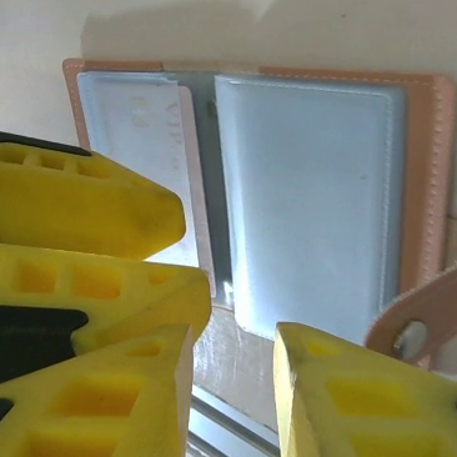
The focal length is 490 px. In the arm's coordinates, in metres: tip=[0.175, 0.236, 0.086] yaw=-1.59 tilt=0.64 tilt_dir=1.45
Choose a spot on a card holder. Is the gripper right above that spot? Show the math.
Card holder: at (438, 285)
Going straight down, the gripper lands at: (364, 220)
Offset right in the picture ~ 0.027 m
Offset up in the picture ~ 0.002 m
Picture right, in the arm's axes = (cos(yaw), sin(yaw)) = (cos(-1.59), sin(-1.59)) = (-0.019, -1.000)
Picture up, in the arm's axes = (-sin(yaw), cos(yaw)) = (1.000, -0.019)
Move = offset right * picture right + offset up * picture up = 0.027 * (-0.019, -1.000) + 0.002 * (1.000, -0.019) = (0.001, -0.027) m
Goal = tip + move = (0.175, 0.236) + (0.001, -0.027) = (0.176, 0.209) m
Length of the move = sqrt(0.001**2 + (-0.027)**2) = 0.027 m
Lined up (within 0.02 m)? 0.027 >= 0.02, so no
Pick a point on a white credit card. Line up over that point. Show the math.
White credit card: at (136, 113)
Going straight down, the gripper lands at: (364, 220)
Offset right in the picture ~ -0.090 m
Offset up in the picture ~ 0.015 m
Picture right, in the arm's axes = (cos(yaw), sin(yaw)) = (cos(-1.59), sin(-1.59)) = (-0.019, -1.000)
Picture up, in the arm's axes = (-sin(yaw), cos(yaw)) = (1.000, -0.019)
Move = offset right * picture right + offset up * picture up = -0.090 * (-0.019, -1.000) + 0.015 * (1.000, -0.019) = (0.017, 0.090) m
Goal = tip + move = (0.175, 0.236) + (0.017, 0.090) = (0.192, 0.326) m
Length of the move = sqrt(0.017**2 + 0.090**2) = 0.092 m
Lined up to begin with (within 0.02 m)? 0.092 >= 0.02, so no
